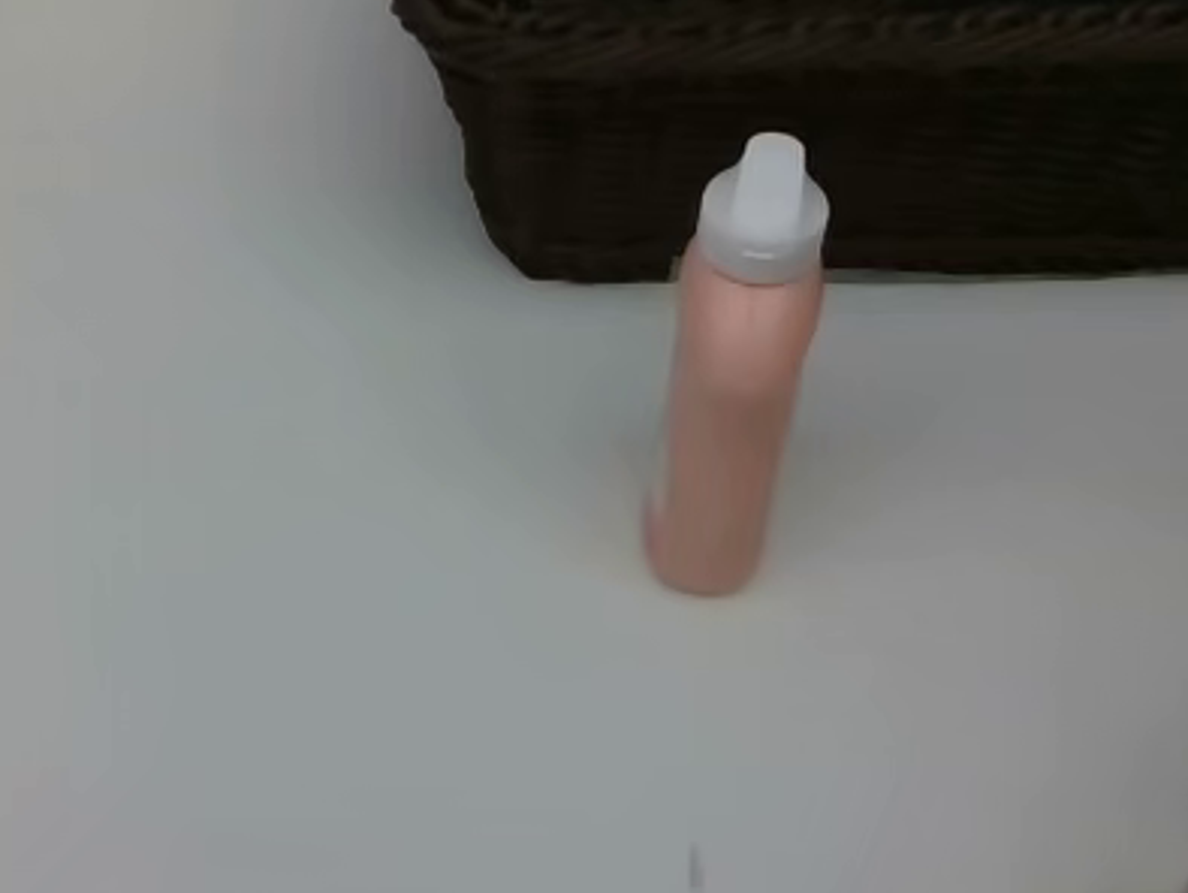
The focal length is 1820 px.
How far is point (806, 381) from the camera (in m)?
0.518
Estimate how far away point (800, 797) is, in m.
0.427
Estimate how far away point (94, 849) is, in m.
0.418
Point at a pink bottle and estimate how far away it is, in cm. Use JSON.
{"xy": [749, 270], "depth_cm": 39.3}
